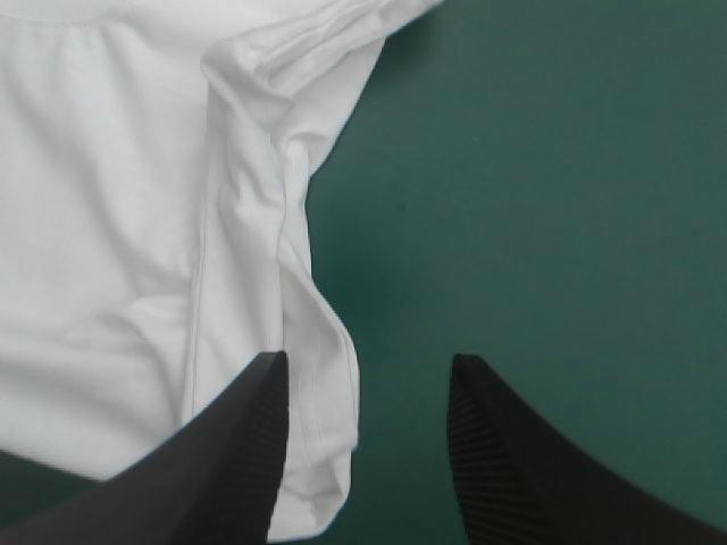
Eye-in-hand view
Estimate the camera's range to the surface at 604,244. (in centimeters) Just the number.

28.4

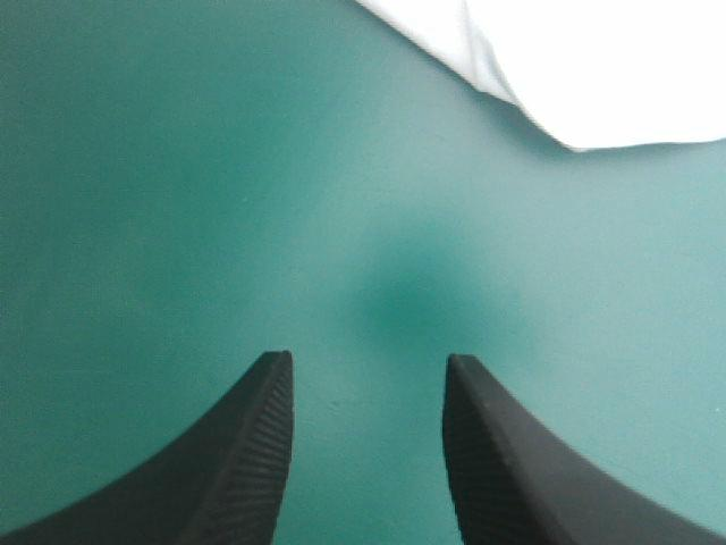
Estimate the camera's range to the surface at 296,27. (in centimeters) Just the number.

22.1

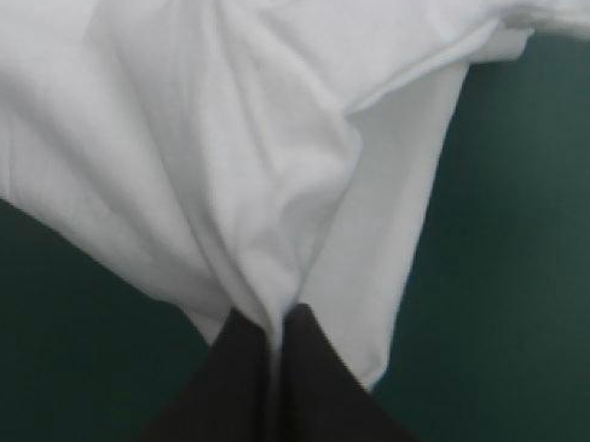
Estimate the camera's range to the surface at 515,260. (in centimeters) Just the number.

20.5

